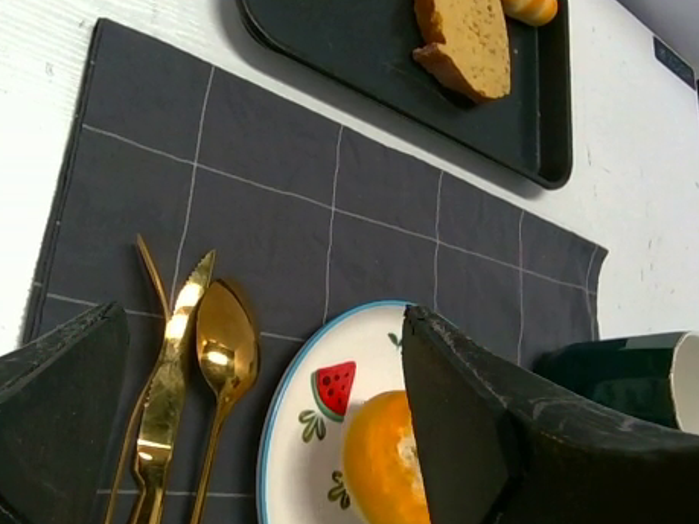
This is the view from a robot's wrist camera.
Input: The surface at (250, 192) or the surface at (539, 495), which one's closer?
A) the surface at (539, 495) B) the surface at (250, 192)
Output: A
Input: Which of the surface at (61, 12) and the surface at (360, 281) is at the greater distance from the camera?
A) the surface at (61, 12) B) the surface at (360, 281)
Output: B
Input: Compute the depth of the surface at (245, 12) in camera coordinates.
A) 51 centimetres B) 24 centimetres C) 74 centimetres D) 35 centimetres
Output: D
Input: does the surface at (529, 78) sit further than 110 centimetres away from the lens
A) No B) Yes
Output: A
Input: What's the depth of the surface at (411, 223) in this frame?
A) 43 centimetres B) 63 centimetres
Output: A
